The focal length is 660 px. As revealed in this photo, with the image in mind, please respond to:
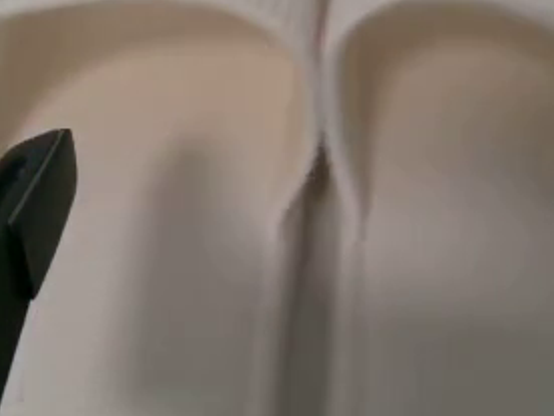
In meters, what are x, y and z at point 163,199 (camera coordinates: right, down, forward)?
(-0.028, -0.002, 0.165)

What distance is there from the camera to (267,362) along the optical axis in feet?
0.489

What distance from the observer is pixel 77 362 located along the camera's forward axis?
155 mm

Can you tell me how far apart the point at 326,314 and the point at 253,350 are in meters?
0.019

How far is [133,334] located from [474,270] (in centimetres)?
8.1

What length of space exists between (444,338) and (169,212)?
0.234ft

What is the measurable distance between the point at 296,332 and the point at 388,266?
27 mm

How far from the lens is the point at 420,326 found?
0.496 feet

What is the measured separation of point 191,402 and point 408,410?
47mm

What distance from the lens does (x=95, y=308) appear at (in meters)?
0.159

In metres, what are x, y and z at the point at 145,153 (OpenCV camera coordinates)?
(-0.034, -0.014, 0.168)

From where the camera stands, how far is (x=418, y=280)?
155 millimetres

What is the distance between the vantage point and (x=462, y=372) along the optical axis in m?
0.147

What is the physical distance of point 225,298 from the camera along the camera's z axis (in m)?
0.155

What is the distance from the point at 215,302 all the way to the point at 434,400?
2.10 inches

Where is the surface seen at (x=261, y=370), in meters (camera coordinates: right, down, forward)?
(-0.003, 0.036, 0.148)

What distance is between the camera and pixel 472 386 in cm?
14.6

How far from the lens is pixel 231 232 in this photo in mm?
161
